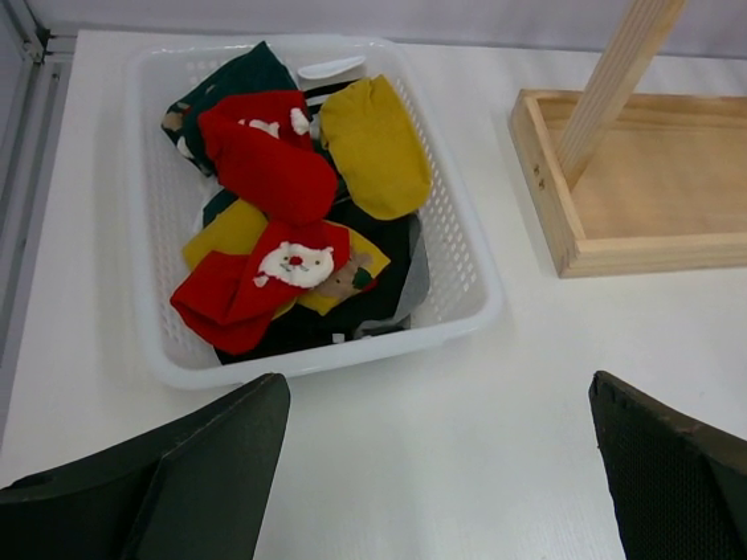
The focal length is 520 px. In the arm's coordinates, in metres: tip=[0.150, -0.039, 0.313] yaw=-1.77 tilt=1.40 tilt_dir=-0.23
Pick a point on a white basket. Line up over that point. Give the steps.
White basket: pixel (166, 191)
Going straight down, the gripper lands at: (372, 531)
Gap right in the picture ≈ -0.199 m
Gap up in the picture ≈ 0.257 m
Picture right, in the arm's axes = (cos(yaw), sin(yaw)) = (cos(-1.77), sin(-1.77)) = (-0.198, -0.980)
Picture up, in the arm's axes = (-sin(yaw), cos(yaw)) = (0.980, -0.198)
Move = gap right × picture right + gap up × picture up = -0.199 × (-0.198, -0.980) + 0.257 × (0.980, -0.198) = (0.291, 0.144) m
New position = tip + move = (0.150, -0.039) + (0.291, 0.144) = (0.441, 0.105) m
Distance to move = √(0.291² + 0.144²) = 0.325 m
Lined up before moving (within 0.02 m)? 0.325 ≥ 0.02, so no
